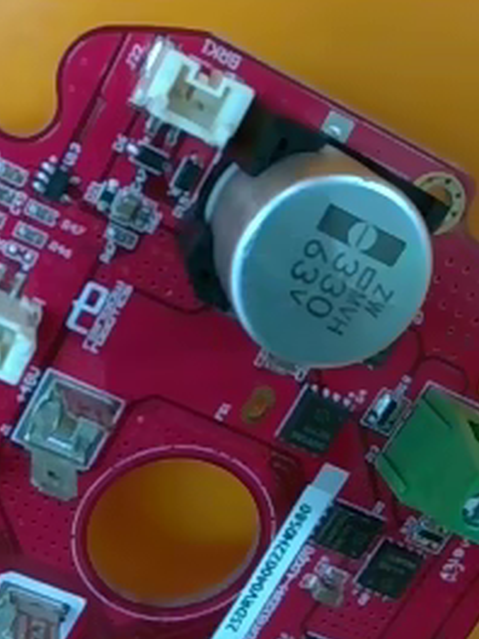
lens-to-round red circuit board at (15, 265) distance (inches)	3.7
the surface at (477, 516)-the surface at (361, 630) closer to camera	surface at (477, 516)
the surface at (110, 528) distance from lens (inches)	4.3
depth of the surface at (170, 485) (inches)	4.2
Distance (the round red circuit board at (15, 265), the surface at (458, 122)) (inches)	2.2
